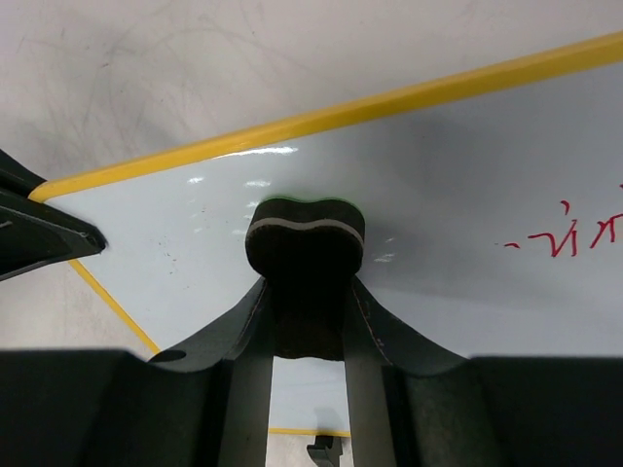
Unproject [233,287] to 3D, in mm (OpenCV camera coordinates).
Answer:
(-41, 20, 187)

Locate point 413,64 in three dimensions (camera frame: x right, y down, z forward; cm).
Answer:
(6.7, -12.6, 26.3)

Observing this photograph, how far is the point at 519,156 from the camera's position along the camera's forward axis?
0.366 feet

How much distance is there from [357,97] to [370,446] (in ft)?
0.813

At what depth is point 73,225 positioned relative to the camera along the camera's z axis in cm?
16.1

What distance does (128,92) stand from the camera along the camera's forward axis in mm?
332

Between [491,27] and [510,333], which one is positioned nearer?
[510,333]

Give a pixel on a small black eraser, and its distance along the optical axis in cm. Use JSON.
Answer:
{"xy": [304, 236], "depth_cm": 13.3}

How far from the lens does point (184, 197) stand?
15.4cm

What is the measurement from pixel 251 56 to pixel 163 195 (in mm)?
194

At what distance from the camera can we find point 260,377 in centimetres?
9.2

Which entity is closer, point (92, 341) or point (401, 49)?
point (401, 49)

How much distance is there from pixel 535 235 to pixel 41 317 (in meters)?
0.435

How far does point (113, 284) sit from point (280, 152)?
120 mm

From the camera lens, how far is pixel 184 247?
173mm

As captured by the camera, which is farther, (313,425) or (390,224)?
(313,425)

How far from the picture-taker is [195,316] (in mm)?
200

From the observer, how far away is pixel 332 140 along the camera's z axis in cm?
12.4
